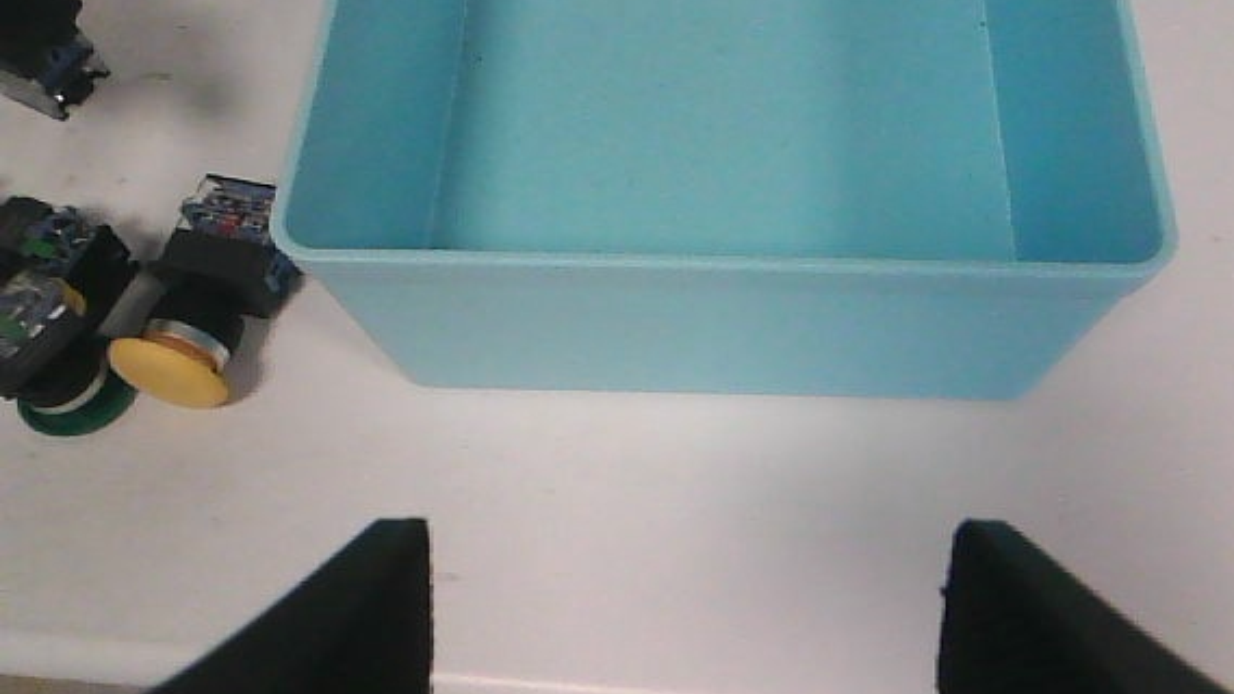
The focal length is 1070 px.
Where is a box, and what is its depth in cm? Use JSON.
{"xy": [673, 116], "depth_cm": 41.5}
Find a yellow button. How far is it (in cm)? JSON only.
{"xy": [157, 369], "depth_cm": 34.5}
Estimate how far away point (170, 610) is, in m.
0.33
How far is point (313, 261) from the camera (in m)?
0.28
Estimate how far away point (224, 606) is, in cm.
33.5
